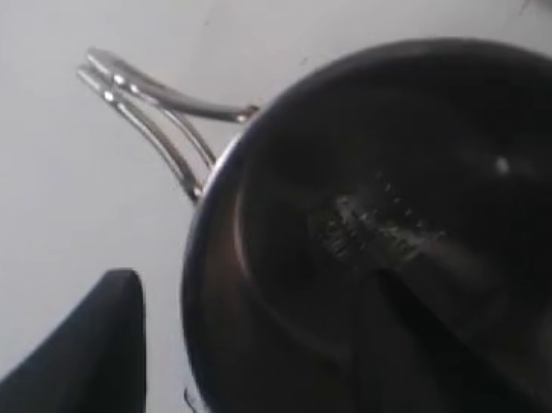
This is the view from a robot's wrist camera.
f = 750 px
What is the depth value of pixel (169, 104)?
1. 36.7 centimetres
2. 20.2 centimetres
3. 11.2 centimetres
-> 2. 20.2 centimetres
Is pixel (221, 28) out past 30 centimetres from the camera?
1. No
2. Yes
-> 1. No
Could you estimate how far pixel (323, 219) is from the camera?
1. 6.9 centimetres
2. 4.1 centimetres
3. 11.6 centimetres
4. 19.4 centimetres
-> 4. 19.4 centimetres
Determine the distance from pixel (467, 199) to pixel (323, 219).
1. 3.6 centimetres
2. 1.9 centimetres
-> 1. 3.6 centimetres
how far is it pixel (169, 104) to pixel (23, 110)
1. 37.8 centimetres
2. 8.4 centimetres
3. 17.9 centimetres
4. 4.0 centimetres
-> 4. 4.0 centimetres
